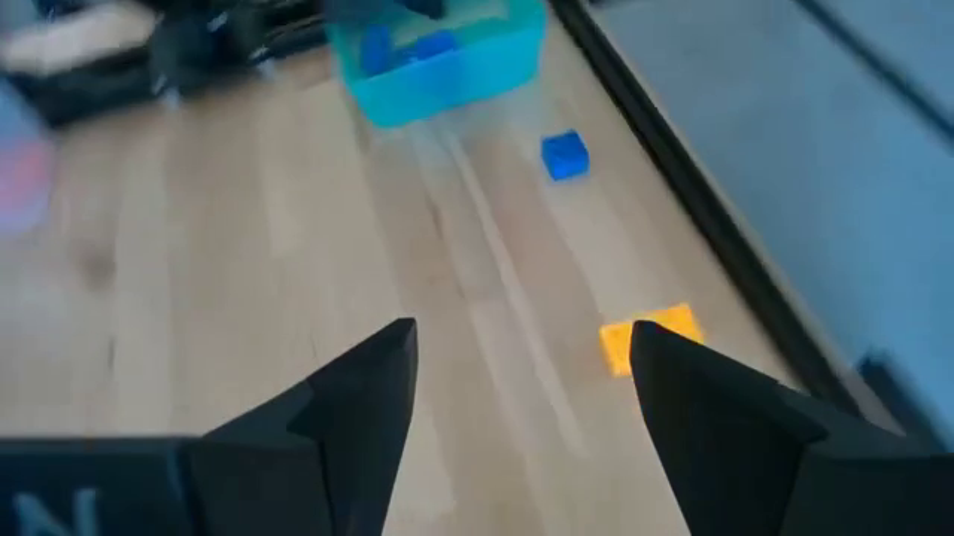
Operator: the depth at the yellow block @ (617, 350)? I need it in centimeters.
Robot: about 33.3 cm
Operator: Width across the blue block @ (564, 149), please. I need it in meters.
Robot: about 0.036 m
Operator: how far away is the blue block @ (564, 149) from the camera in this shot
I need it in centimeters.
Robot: about 41.4 cm
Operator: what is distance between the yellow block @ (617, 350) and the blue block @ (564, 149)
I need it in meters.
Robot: about 0.180 m
